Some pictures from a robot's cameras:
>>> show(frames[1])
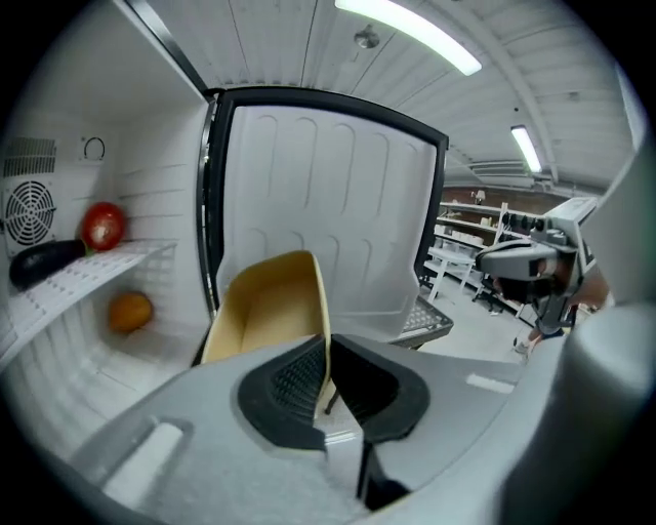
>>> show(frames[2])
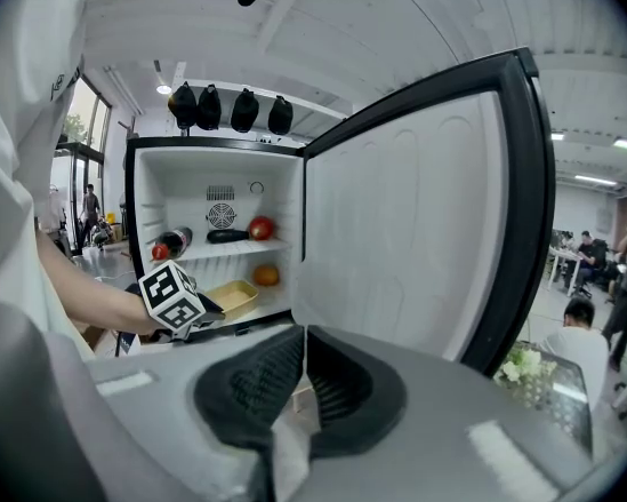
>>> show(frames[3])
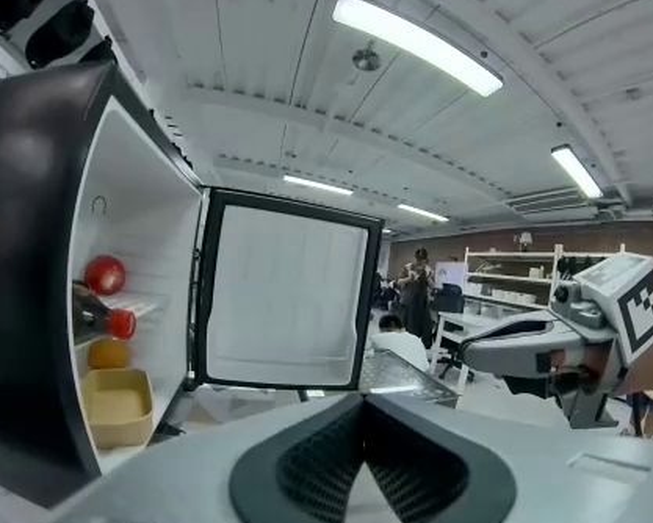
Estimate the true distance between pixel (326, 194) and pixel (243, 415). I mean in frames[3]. About 4.617 m
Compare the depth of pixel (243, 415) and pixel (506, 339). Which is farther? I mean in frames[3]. Pixel (243, 415)
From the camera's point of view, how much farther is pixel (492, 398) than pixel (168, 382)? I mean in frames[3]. About 1.412 m
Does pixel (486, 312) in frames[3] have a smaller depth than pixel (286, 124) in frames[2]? Nope
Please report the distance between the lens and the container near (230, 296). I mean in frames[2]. About 0.502 m
